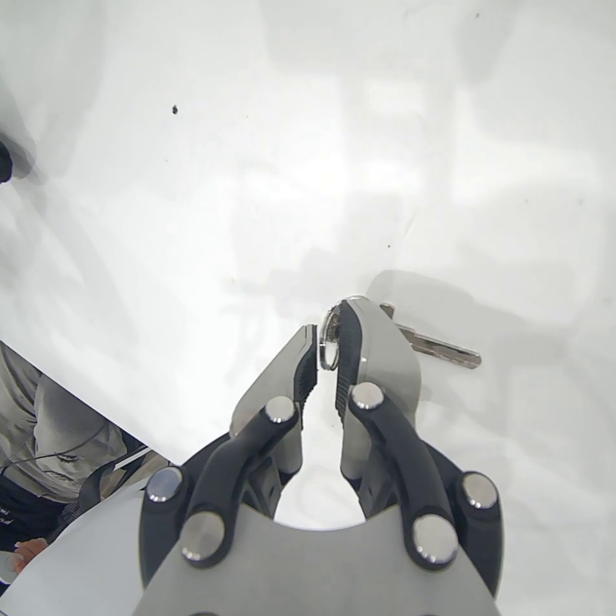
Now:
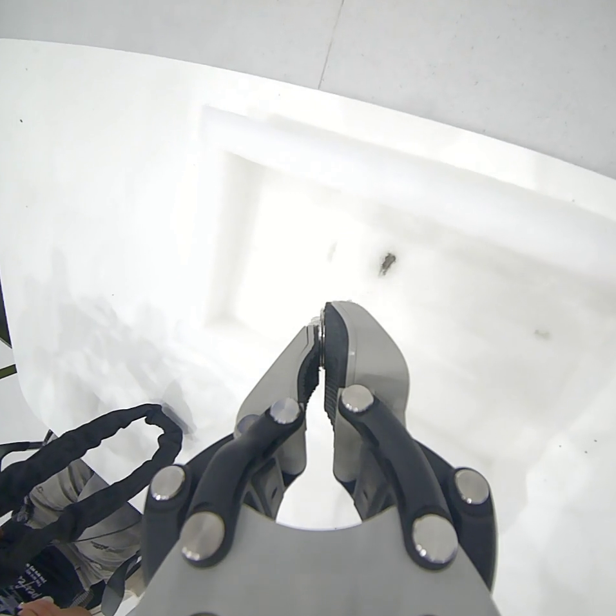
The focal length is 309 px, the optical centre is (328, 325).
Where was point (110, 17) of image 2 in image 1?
out of view
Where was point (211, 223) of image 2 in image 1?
out of view
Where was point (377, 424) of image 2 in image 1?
on the gripper
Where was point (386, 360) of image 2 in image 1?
moved
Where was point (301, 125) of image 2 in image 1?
out of view
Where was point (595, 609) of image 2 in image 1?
out of view
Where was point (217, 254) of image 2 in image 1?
out of view
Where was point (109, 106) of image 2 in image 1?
out of view
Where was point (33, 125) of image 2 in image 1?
out of view
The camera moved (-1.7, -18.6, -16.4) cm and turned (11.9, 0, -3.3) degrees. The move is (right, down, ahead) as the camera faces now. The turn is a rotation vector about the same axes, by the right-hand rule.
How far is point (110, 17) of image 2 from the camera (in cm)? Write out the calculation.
In image 1: out of view, so can't triangulate
Depth ≈ 90.2 cm
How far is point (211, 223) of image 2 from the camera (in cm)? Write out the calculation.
In image 1: out of view, so can't triangulate
Depth ≈ 19.0 cm
